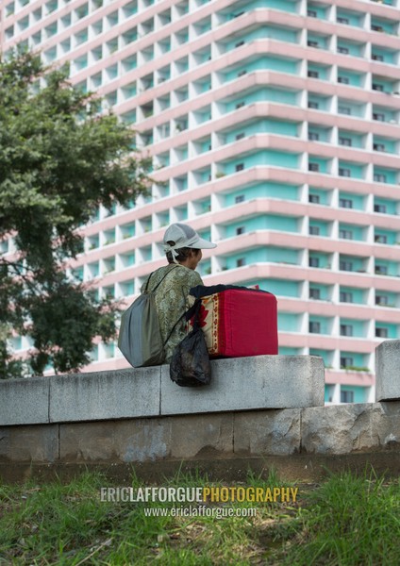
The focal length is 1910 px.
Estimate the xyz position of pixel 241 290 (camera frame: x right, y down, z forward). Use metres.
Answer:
(0.30, 0.05, 13.95)

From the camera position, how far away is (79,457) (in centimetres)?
1581

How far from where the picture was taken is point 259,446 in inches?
522

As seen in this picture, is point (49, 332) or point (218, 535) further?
point (49, 332)

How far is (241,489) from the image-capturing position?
40.2 feet

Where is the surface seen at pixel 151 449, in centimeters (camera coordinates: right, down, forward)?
(-37, 128, 1476)

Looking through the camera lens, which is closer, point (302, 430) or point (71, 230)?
point (302, 430)

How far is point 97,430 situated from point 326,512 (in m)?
5.41

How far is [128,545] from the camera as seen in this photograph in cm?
1092

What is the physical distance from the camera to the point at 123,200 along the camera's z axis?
56.6 meters

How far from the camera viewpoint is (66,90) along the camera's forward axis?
187 ft

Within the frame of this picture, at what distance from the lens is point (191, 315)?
14.4 meters

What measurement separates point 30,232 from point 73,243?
290 cm

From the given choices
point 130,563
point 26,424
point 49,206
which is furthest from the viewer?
point 49,206

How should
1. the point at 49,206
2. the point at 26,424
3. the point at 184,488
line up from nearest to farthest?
the point at 184,488
the point at 26,424
the point at 49,206

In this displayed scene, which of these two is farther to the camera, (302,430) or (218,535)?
(302,430)

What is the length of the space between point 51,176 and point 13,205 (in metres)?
3.93

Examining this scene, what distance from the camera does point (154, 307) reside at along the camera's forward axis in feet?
50.1

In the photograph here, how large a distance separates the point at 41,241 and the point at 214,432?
37925mm

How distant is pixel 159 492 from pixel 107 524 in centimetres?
84

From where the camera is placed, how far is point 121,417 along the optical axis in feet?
49.9

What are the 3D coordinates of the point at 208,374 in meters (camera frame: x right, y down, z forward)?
(0.06, 0.66, 13.79)

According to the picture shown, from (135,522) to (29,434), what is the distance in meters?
5.52
